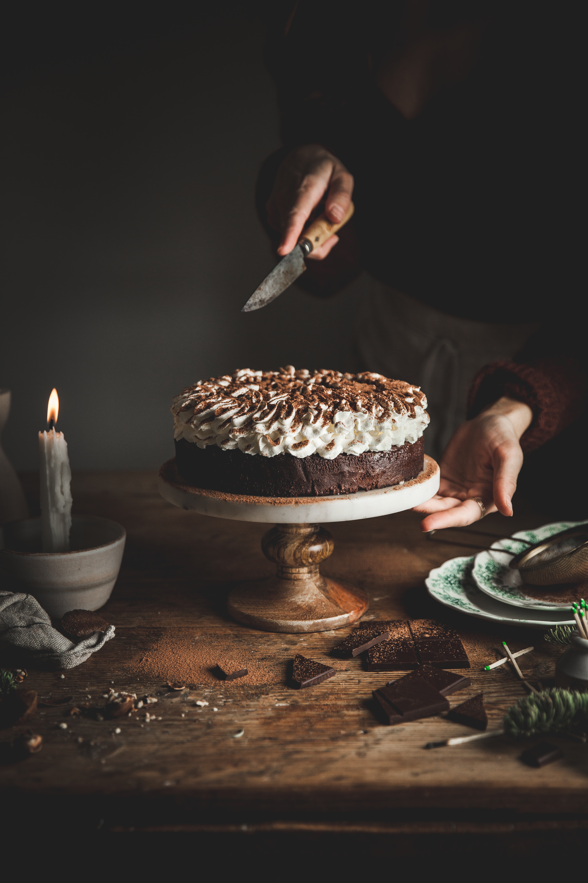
The width across the small paring knife @ (294, 261) works out to 2cm.
Of the chocolate bar piece @ (442, 679) and the decorative plate with green rim @ (481, 604), the one farther from the camera is the decorative plate with green rim.
The chocolate truffle cake @ (299, 432) is at a depth of 74cm.
The overall length of the marble cake stand @ (296, 547) works out to 23cm.
From one end to the other, the lit candle @ (55, 485) is roughly 14cm.
Between the marble cake stand @ (296, 547) and the chocolate truffle cake @ (299, 432), the distance is 12cm.
